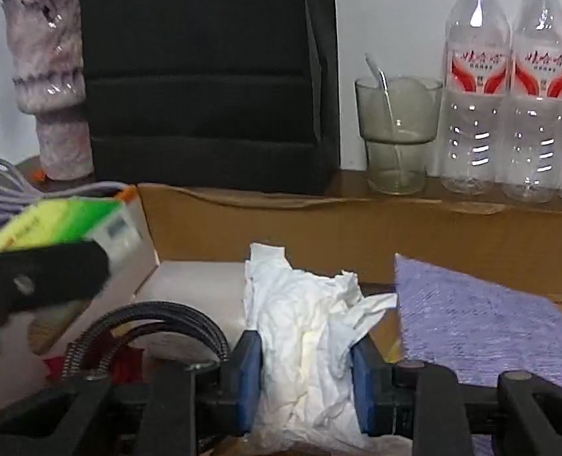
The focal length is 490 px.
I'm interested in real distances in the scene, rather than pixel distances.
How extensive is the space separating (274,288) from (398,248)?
0.645 feet

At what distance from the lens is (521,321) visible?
0.644 feet

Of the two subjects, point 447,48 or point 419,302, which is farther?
point 447,48

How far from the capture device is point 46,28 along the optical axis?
48.4 centimetres

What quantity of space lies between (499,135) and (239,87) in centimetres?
25.3

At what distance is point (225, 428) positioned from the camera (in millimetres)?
92

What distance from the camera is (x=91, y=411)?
0.249 ft

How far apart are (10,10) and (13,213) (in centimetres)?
23.9

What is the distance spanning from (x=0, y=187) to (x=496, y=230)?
1.724 feet

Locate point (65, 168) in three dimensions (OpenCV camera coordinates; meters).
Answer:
(-0.270, -0.074, 0.572)

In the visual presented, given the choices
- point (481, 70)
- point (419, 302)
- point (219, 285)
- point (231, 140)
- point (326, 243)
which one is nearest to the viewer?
point (419, 302)

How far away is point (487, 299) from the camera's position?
213mm

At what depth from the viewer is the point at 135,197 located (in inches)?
13.86

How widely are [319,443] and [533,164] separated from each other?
42.7cm

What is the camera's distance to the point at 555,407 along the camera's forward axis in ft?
0.25

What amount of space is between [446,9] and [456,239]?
0.28 meters

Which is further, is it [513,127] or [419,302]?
[513,127]

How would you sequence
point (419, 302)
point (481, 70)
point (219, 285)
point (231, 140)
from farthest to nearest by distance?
point (231, 140), point (481, 70), point (219, 285), point (419, 302)

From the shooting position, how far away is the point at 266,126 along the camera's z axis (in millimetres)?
447

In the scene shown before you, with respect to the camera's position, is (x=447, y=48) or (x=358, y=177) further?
(x=358, y=177)

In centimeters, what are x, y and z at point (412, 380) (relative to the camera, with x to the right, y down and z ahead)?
(2.6, 3.1, 9.4)

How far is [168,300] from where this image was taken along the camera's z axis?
0.28m

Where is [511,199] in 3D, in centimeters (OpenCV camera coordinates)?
(23.4, -2.9, 46.4)
